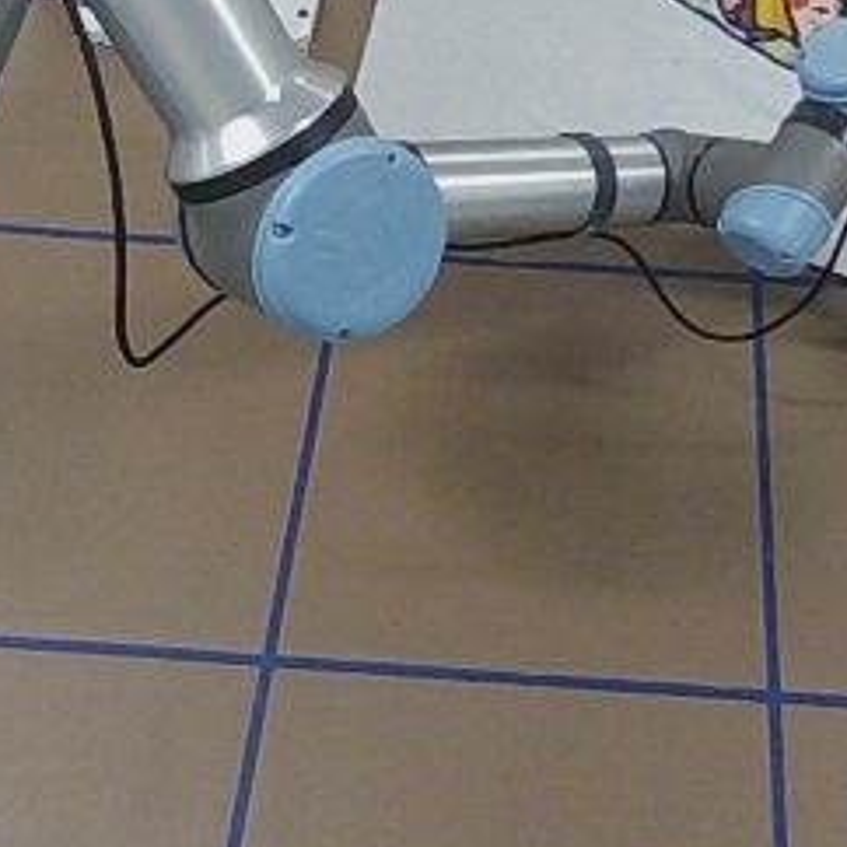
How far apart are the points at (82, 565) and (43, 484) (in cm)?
8.8
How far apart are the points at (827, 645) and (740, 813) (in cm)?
15.3
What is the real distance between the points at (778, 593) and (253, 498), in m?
0.448
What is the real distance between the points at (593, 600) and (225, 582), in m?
0.302
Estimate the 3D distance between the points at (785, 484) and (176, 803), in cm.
55.3
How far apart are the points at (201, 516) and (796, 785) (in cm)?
52.5
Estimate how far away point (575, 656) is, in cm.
103.0
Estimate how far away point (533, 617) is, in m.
1.046
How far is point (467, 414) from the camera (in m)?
1.151
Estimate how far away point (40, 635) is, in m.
1.036
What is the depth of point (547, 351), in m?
1.193
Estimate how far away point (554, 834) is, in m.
0.952
